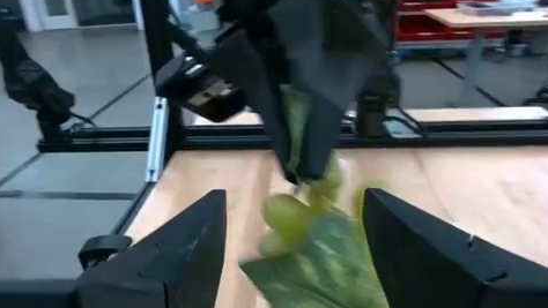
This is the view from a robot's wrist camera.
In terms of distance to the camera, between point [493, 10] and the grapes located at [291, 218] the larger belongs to point [493, 10].
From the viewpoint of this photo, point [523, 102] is 2.90 m away.
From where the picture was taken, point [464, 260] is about 0.07 m away.
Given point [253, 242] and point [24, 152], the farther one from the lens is point [24, 152].
